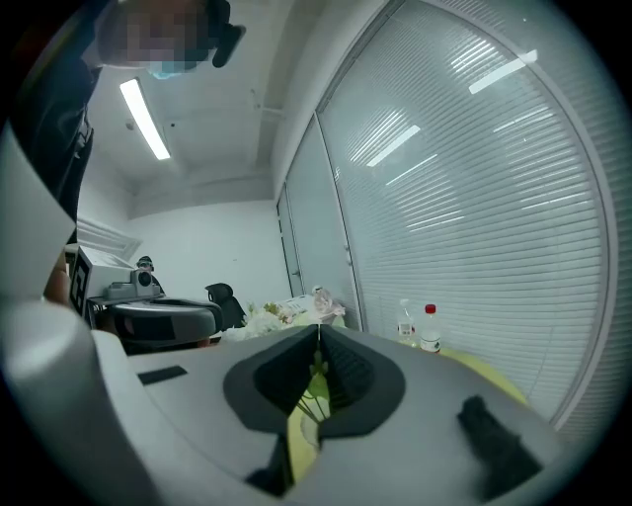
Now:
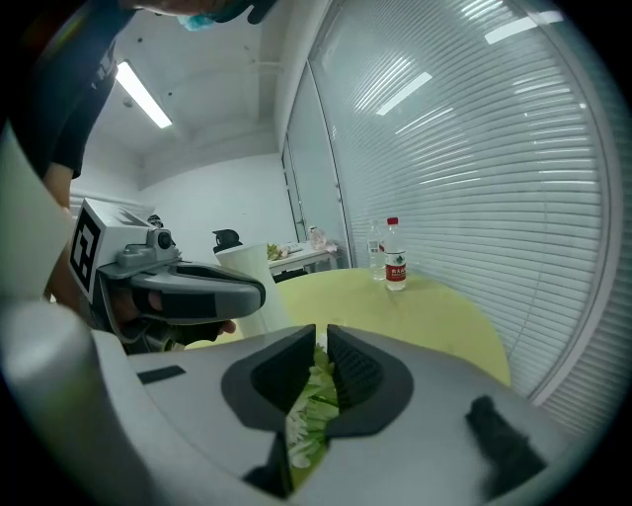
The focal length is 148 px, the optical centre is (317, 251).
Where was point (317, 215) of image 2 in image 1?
[316, 268]
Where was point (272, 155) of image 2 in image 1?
[267, 202]
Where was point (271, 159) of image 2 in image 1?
[266, 206]
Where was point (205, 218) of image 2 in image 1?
[194, 261]
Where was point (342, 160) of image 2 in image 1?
[353, 223]
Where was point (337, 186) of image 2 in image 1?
[347, 248]
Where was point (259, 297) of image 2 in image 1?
moved
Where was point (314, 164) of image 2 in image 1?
[318, 220]
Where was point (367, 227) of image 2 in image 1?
[383, 295]
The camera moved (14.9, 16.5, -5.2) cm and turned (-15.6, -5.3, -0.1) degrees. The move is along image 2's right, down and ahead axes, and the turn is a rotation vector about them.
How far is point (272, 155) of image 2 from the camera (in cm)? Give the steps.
Match in image 1: (267, 202)
Lens distortion: too large to triangulate
Estimated depth ≈ 265.8 cm
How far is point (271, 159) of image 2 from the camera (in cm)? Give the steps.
Match in image 1: (266, 206)
Lens distortion: too large to triangulate
Estimated depth ≈ 266.7 cm
